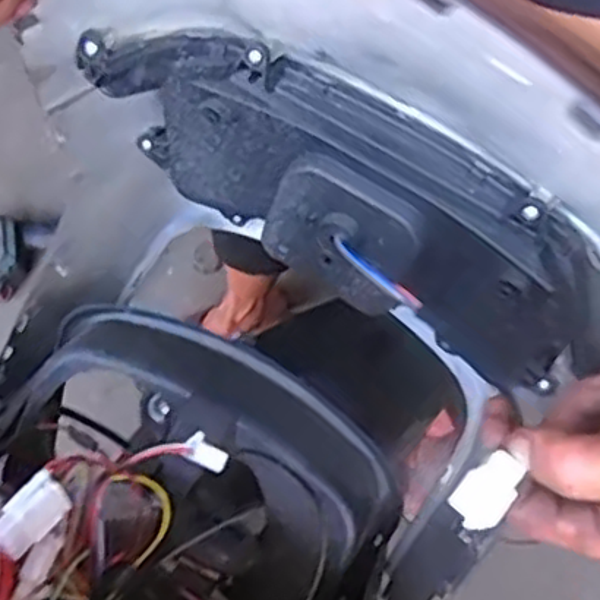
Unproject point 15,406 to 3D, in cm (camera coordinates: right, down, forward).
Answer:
(-24.0, 8.9, 72.0)

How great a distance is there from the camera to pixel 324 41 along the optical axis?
49.9 centimetres

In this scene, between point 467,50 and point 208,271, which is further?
point 208,271

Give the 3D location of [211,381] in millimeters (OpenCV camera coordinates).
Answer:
(-66, 59, 642)

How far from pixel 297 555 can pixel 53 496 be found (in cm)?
25.5

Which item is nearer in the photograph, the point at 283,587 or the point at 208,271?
the point at 283,587

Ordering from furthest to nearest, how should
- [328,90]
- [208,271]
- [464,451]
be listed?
1. [208,271]
2. [464,451]
3. [328,90]

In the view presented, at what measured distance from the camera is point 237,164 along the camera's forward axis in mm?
618

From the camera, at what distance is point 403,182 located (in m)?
0.554

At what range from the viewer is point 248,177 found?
62.6cm

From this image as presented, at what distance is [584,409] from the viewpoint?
1.312 feet

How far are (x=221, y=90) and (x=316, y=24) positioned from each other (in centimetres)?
10.5

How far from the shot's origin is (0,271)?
45.92 inches

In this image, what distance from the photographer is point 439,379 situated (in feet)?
2.805

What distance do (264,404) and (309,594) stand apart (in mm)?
135

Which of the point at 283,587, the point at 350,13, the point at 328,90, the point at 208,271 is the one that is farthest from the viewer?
the point at 208,271

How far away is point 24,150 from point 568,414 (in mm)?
1069

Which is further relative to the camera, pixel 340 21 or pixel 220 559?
pixel 220 559

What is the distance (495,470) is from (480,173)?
21.6 cm

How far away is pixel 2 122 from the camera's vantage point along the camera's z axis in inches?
51.12

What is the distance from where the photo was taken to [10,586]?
1.330 feet

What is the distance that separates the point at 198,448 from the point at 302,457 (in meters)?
0.143

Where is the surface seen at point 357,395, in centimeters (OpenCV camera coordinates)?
(5.2, 8.7, 81.1)
